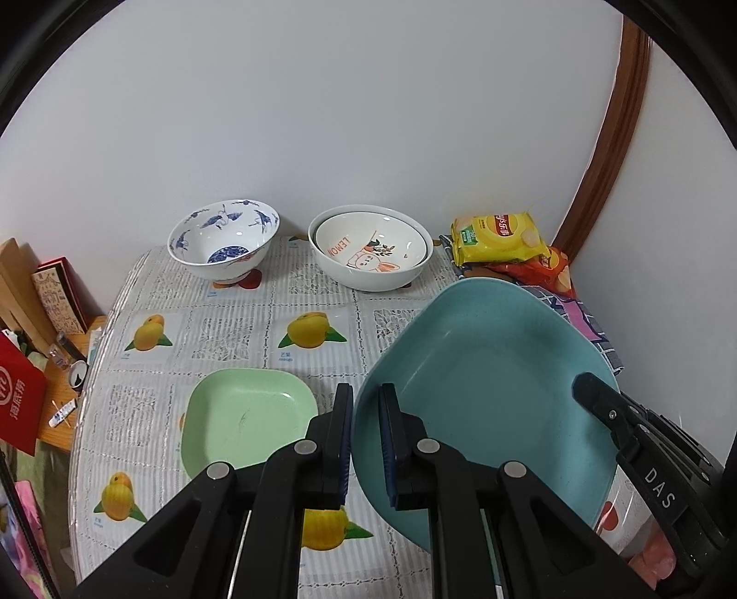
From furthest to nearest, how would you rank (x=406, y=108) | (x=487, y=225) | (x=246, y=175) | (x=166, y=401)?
(x=487, y=225), (x=246, y=175), (x=406, y=108), (x=166, y=401)

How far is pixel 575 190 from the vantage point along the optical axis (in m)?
0.50

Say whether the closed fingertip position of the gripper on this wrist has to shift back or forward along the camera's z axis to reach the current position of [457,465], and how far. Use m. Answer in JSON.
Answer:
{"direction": "back", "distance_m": 0.063}

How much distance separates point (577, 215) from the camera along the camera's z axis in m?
0.52

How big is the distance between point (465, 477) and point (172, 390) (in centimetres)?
34.8

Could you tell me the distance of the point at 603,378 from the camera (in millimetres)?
123

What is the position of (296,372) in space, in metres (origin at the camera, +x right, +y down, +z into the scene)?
(-0.081, 0.062, 0.332)

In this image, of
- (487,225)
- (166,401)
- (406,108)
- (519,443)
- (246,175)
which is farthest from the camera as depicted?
(487,225)

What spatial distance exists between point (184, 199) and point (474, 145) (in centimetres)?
54.1

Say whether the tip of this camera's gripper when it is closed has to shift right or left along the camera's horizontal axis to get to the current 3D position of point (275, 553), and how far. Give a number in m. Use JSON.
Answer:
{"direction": "left", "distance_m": 0.017}

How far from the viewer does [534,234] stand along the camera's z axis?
16.95 inches

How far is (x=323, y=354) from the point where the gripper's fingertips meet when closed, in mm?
229

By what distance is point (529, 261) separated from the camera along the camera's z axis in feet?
1.54

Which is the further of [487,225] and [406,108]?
[487,225]

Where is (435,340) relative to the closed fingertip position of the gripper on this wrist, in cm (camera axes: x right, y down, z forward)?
(3.8, -2.5, 1.6)

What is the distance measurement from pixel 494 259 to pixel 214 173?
0.52 metres

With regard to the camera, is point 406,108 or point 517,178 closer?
point 406,108

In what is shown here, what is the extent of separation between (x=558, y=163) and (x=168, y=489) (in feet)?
2.84

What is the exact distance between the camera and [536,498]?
0.05 m

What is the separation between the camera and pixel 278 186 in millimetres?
439

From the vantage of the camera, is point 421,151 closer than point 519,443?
No

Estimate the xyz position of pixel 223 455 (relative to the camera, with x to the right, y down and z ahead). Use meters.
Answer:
(-0.148, 0.141, 0.248)

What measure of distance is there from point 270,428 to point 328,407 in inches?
2.80

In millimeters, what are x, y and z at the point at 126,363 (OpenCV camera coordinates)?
(-333, 59, 291)

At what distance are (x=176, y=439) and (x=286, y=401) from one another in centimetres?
14.3

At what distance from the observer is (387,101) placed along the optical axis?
0.35 m

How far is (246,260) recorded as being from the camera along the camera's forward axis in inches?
13.93
